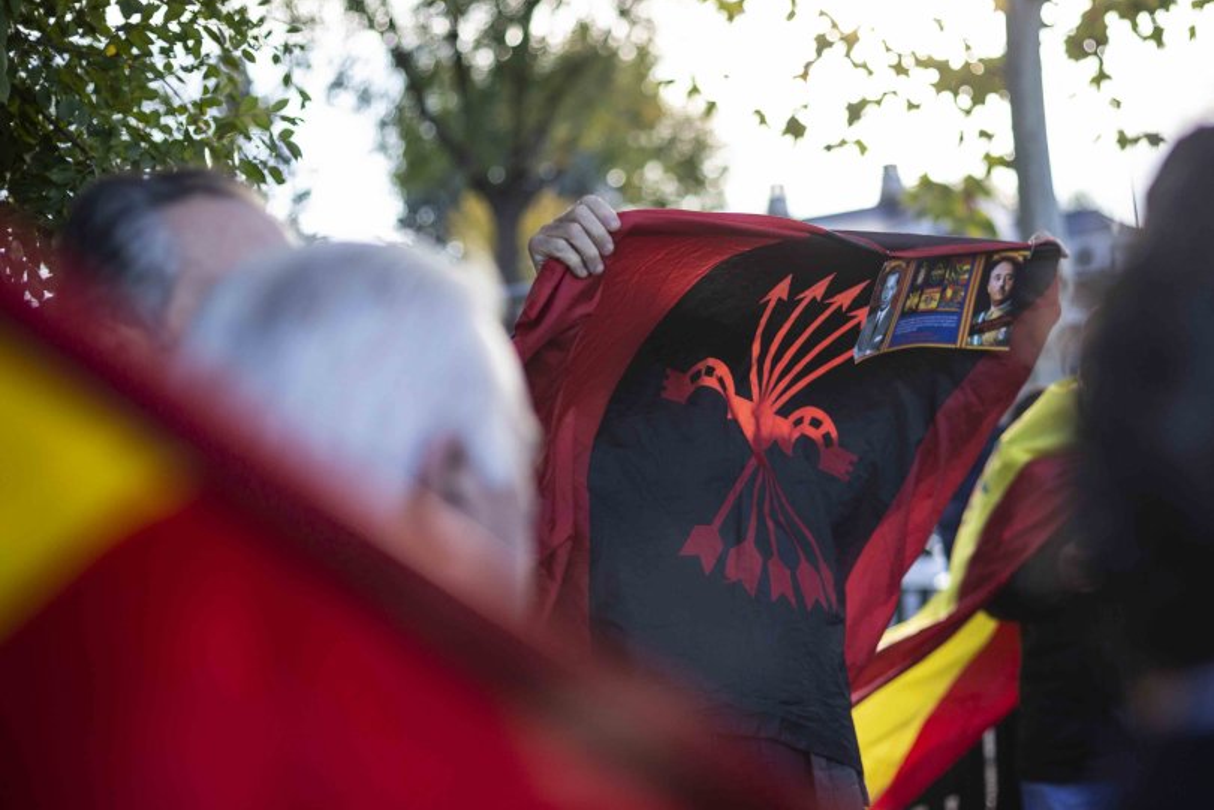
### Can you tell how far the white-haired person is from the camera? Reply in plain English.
That's 1.45 m.

